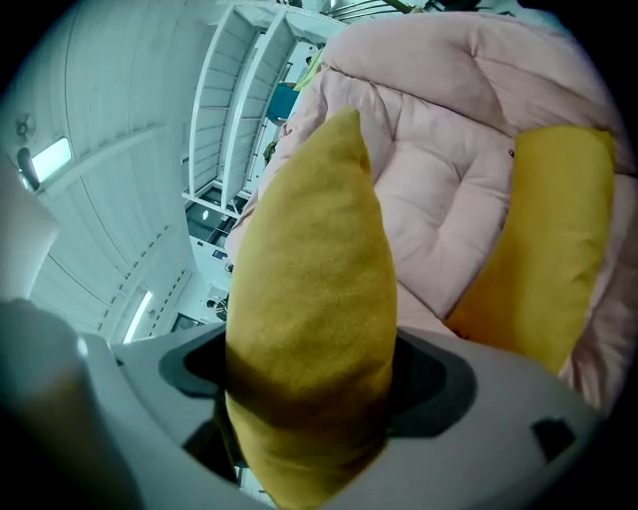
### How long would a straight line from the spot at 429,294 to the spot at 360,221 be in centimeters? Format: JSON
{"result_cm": 24.8}

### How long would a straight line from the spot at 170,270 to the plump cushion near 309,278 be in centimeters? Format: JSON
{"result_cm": 406.8}

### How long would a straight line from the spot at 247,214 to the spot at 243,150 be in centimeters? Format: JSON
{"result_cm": 152.3}

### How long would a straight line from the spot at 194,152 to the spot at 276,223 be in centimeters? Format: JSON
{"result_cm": 177.8}

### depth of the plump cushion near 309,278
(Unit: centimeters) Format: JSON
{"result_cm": 5.8}

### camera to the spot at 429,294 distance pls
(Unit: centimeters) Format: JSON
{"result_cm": 21.3}

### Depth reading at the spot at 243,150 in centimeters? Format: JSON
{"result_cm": 133.9}

